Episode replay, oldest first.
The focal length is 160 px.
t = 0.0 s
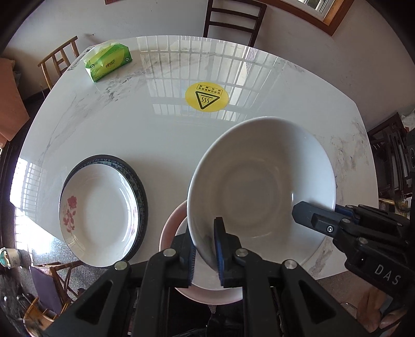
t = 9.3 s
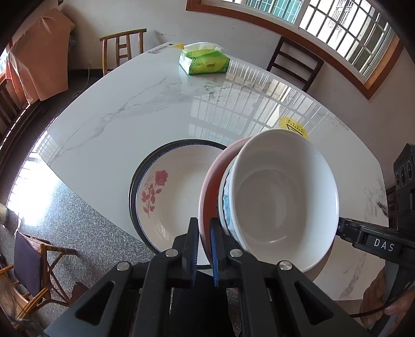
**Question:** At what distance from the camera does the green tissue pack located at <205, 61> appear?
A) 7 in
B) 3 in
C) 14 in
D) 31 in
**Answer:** C

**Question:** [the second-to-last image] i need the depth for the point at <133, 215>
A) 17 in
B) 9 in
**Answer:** B

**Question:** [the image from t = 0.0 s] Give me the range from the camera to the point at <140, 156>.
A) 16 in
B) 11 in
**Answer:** B

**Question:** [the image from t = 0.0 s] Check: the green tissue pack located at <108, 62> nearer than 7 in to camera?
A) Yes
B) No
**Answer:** B

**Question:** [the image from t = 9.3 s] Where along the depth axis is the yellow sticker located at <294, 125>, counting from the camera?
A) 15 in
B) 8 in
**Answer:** A

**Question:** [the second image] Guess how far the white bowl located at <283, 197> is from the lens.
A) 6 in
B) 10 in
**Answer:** A

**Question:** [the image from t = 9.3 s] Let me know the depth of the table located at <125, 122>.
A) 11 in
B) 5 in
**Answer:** A

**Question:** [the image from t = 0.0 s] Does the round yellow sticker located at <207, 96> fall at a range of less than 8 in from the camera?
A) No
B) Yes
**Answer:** A

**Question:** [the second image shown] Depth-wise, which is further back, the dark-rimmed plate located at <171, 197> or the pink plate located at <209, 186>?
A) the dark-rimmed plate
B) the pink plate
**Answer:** A

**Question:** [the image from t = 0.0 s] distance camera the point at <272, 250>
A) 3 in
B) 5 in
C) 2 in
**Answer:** B

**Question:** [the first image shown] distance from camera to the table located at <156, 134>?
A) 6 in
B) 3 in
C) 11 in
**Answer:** C

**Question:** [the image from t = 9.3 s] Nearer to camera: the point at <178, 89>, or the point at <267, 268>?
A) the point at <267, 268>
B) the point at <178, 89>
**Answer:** A

